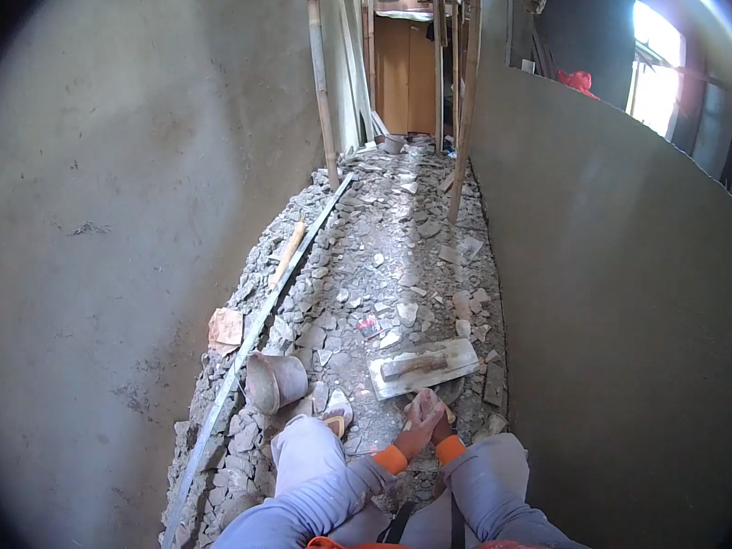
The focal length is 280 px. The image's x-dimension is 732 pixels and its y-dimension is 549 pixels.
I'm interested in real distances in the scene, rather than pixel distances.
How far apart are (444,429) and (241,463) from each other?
0.80m

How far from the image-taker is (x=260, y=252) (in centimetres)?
137.7

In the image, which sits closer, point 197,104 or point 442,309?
point 197,104

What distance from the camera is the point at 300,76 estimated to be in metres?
1.47

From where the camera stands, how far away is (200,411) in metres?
0.90

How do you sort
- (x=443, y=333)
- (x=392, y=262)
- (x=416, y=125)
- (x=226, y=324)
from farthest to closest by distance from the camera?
(x=416, y=125) → (x=392, y=262) → (x=443, y=333) → (x=226, y=324)

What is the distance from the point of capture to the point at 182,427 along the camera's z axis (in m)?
0.79

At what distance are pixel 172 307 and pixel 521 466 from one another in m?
1.15

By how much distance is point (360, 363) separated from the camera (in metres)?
1.07

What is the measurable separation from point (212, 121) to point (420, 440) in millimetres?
1260

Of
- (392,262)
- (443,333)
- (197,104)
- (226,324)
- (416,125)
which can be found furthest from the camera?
(416,125)

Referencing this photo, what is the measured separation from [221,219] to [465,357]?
1.14m

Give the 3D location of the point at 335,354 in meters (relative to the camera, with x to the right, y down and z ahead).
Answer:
(-0.126, 0.321, 1.099)

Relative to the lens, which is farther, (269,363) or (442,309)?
(442,309)

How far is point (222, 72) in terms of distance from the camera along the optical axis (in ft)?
2.78

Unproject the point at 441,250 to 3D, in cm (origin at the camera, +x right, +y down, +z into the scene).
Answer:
(42.7, -13.8, 155.9)

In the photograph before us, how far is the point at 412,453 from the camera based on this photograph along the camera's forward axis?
39.5cm

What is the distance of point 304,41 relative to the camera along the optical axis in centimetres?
137.6

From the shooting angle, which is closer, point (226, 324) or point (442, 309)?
point (226, 324)

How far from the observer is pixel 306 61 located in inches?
57.19

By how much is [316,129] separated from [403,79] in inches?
93.01

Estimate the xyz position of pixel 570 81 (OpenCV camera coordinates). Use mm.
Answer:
(1462, -1422, 1254)

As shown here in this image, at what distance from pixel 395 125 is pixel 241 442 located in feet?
12.68
